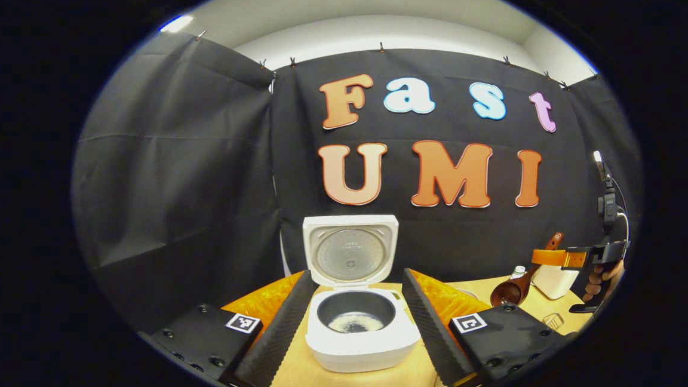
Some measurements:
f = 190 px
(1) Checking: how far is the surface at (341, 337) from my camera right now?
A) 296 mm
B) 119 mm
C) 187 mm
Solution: A
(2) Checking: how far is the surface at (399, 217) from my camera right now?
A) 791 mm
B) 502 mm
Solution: A
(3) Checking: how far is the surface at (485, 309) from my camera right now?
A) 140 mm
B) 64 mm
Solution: B
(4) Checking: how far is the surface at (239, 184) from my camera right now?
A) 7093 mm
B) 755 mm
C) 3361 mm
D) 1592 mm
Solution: B
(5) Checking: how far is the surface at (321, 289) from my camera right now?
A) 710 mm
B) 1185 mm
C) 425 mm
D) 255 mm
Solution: A
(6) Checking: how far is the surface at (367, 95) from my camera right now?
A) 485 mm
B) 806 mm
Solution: B
